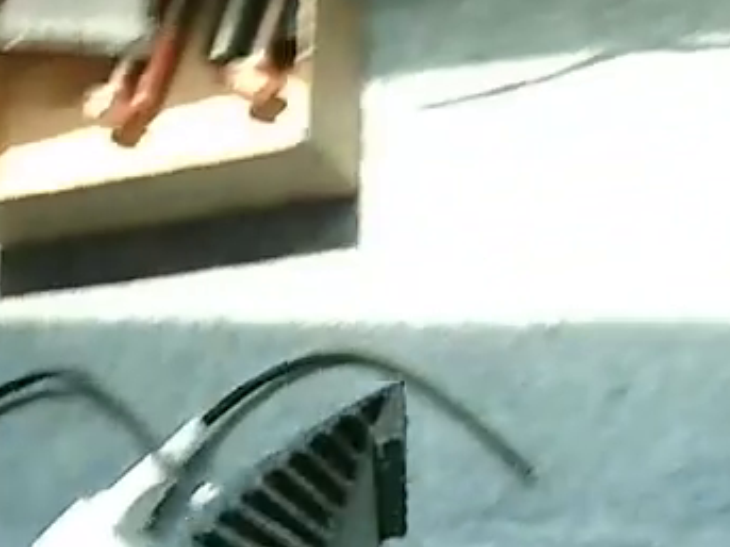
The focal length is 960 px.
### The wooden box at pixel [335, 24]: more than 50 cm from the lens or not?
no

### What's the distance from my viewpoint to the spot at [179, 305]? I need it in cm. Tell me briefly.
Around 34.3 cm.

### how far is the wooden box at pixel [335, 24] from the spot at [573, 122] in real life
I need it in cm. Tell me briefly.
Looks like 8.2 cm.

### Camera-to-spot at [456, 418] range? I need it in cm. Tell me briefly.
Around 30.0 cm.

